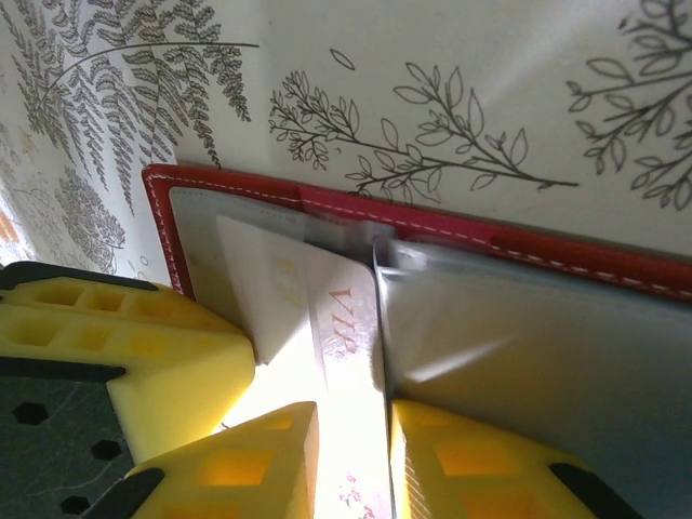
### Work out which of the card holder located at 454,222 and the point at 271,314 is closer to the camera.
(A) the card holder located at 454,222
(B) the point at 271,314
A

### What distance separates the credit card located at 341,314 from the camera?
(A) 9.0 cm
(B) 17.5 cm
A

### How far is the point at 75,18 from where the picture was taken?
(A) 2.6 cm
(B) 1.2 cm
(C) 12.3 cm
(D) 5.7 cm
C

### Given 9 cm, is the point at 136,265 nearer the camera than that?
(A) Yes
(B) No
B

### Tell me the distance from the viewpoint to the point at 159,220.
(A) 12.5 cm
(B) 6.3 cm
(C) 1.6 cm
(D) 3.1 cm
A

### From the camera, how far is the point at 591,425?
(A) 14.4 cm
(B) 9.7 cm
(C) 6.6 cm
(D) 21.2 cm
C

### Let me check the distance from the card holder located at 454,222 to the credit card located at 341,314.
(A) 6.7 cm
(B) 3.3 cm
B

